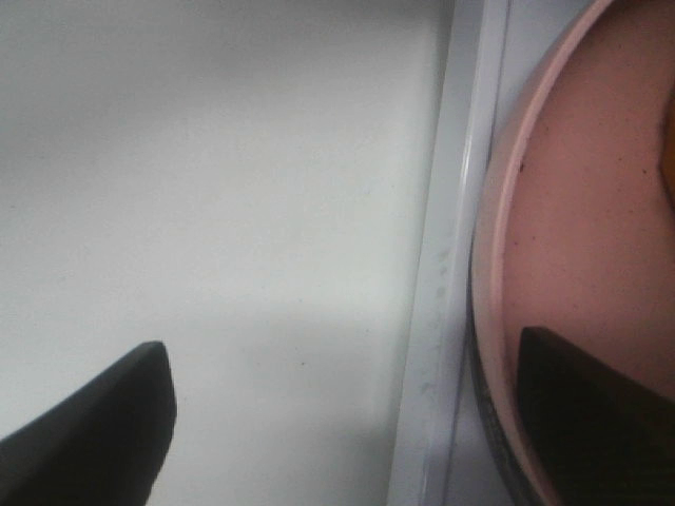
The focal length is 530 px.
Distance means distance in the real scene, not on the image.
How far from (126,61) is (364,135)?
0.088 m

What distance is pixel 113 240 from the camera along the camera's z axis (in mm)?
185

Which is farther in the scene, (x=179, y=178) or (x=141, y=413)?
(x=179, y=178)

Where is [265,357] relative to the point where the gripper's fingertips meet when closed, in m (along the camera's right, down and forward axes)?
(-0.027, 0.015, 0.078)

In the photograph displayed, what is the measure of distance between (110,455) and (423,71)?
6.69 inches

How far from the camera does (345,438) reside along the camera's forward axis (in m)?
0.205

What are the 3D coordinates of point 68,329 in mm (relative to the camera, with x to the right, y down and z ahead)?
(-92, 33, 182)

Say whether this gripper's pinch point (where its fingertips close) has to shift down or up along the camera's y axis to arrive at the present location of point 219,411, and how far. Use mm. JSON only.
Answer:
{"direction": "down", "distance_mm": 34}

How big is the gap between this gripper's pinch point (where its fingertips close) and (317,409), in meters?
0.090

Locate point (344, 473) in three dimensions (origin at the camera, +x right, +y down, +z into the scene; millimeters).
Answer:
(3, 93, 205)

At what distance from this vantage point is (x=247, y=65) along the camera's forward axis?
193mm

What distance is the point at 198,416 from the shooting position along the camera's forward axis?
0.634 ft

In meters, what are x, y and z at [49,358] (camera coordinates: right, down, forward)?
(-0.098, 0.042, 0.181)

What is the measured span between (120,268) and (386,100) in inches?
4.54

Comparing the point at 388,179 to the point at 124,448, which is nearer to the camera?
the point at 124,448

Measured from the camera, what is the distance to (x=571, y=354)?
10.2 centimetres

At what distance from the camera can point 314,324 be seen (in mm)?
202

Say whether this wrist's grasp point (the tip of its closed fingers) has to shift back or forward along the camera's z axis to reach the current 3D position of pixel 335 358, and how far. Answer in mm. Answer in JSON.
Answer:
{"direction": "forward", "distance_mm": 83}

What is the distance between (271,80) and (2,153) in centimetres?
9.3

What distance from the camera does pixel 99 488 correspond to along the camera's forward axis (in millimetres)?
85

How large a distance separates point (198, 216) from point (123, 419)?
105mm

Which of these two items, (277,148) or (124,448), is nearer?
(124,448)

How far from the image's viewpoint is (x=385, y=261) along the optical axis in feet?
0.677

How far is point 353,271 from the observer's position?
0.204 metres
